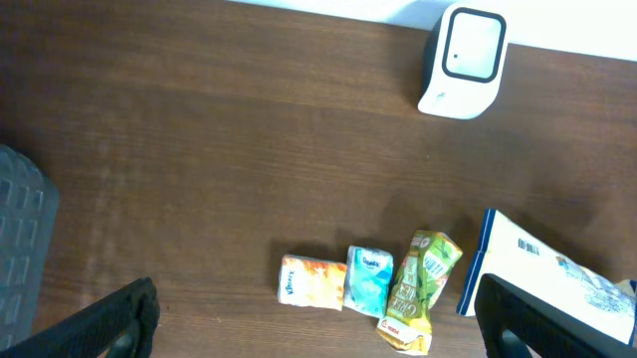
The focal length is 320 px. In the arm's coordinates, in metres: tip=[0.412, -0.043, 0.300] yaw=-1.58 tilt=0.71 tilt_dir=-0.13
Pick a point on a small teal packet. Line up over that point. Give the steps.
Small teal packet: at (370, 262)
Where the gripper would land: (294, 270)
Offset right in the image ≈ 0.088 m
Offset up in the image ≈ 0.010 m
Image right, in the arm's axes = (cos(yaw), sin(yaw)) = (cos(-1.58), sin(-1.58)) = (-0.009, -1.000)
Image up, in the arm's axes = (-sin(yaw), cos(yaw)) = (1.000, -0.009)
Move = offset right × image right + offset up × image up = 0.088 × (-0.009, -1.000) + 0.010 × (1.000, -0.009) = (0.009, -0.088) m
New position = tip + move = (0.412, -0.043) + (0.009, -0.088) = (0.421, -0.131) m
Length of the move = √(0.009² + (-0.088)²) = 0.088 m
Lined up to begin with (within 0.02 m)? 0.088 ≥ 0.02, so no
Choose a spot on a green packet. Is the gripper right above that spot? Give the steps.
Green packet: at (434, 254)
Where the gripper would land: (294, 270)
Offset right in the image ≈ 0.154 m
Offset up in the image ≈ 0.018 m
Image right, in the arm's axes = (cos(yaw), sin(yaw)) = (cos(-1.58), sin(-1.58)) = (-0.009, -1.000)
Image up, in the arm's axes = (-sin(yaw), cos(yaw)) = (1.000, -0.009)
Move = offset right × image right + offset up × image up = 0.154 × (-0.009, -1.000) + 0.018 × (1.000, -0.009) = (0.017, -0.154) m
New position = tip + move = (0.412, -0.043) + (0.017, -0.154) = (0.429, -0.197) m
Length of the move = √(0.017² + (-0.154)²) = 0.155 m
Lined up (within 0.02 m)? 0.155 ≥ 0.02, so no
